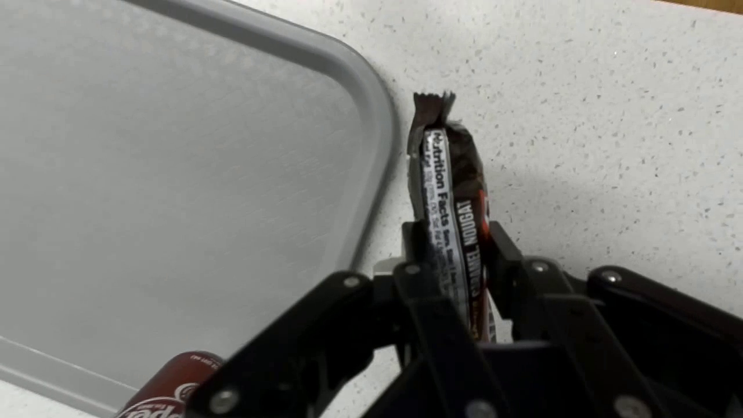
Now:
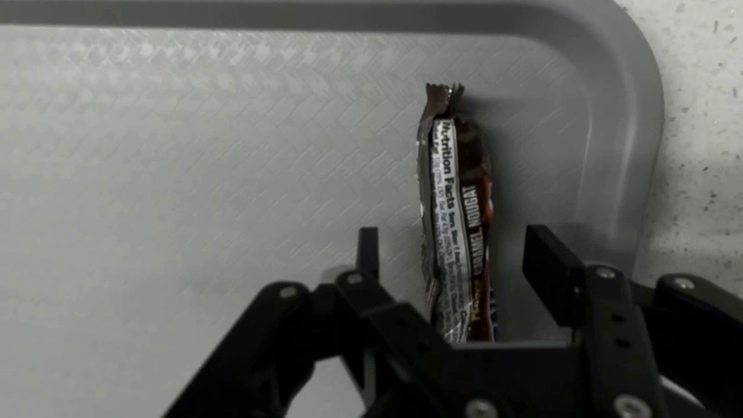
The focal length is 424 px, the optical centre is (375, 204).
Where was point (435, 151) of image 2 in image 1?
moved
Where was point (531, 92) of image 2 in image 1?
[331, 114]
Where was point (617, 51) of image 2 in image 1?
[374, 104]
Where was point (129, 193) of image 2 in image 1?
[35, 101]
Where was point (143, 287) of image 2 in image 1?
[26, 176]
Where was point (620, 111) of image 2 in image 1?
[371, 141]
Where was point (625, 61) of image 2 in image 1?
[377, 111]
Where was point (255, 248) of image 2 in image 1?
[123, 168]
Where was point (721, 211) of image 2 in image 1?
hidden
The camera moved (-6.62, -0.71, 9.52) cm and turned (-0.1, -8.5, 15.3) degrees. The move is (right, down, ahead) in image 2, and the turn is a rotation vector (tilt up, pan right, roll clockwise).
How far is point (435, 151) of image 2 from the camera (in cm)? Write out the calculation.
In image 1: it moved, so can't triangulate
Depth by eye ≈ 16.2 cm
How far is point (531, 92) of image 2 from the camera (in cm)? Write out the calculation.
In image 1: (331, 114)
Lens distortion: small
Without the rotation = (331, 114) rotated by (0.1, 8.5, -15.3) degrees = (371, 120)
Parallax in x = 371 - 531 = -160 px
Pixels from centre = 371 - 375 = -4 px
Depth = (focal length × move right - pixels from centre × move ahead) / parallax = (424 × (-6.62) - (-4) × 9.52) / (-160) = (-2806.88 - (-38.08)) / (-160) = -2768.8 / (-160) = 17.3 cm
